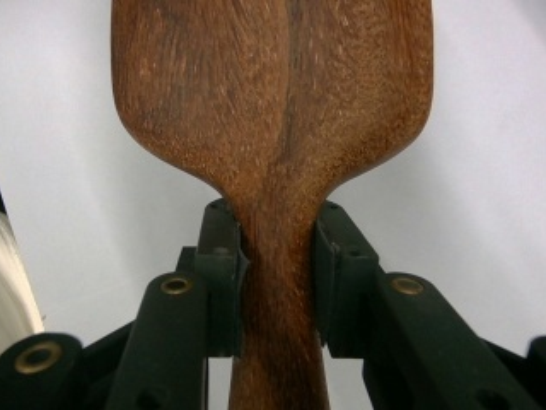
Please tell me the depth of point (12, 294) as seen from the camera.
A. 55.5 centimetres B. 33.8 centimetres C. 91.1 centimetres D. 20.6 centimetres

D.

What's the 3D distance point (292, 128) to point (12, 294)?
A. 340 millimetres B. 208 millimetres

B.

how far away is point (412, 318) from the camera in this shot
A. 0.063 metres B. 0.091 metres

A.

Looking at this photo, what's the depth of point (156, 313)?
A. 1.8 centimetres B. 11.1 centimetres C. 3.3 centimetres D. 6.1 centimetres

D.

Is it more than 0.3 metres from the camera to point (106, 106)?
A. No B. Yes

A.

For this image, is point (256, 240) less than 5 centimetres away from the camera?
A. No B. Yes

A.

